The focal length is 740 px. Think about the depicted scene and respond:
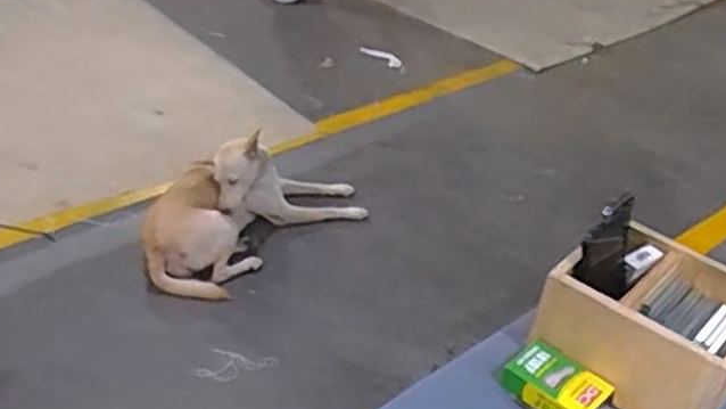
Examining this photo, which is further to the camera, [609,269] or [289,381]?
[289,381]

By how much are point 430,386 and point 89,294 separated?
149.4 centimetres

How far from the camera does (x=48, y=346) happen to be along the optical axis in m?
1.942

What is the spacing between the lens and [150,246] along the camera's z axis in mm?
2132

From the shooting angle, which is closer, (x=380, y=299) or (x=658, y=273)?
(x=658, y=273)

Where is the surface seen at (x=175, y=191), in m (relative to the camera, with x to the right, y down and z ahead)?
(-0.580, -0.038, 2.259)

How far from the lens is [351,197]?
8.518 feet

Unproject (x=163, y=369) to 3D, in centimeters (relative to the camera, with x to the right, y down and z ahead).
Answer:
(-53.5, 44.2, 193.1)

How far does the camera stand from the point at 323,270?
2.312 metres

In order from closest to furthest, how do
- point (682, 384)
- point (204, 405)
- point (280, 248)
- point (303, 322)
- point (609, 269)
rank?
point (682, 384) → point (609, 269) → point (204, 405) → point (303, 322) → point (280, 248)

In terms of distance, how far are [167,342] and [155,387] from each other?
15.6 cm

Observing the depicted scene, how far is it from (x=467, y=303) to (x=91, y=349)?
1099 millimetres

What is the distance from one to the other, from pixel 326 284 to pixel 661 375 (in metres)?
1.479

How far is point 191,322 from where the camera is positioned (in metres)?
2.065

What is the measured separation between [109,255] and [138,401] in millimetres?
549

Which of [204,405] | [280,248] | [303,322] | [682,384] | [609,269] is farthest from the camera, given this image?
[280,248]

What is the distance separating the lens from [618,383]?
0.902 meters

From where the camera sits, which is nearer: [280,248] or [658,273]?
[658,273]

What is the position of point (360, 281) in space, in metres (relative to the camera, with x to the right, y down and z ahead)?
(-0.011, 0.243, 2.309)

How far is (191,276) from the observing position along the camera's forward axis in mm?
2194

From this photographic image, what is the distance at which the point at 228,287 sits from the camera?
217.7 centimetres

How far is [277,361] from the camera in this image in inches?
76.78

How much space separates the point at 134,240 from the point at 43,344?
0.463m
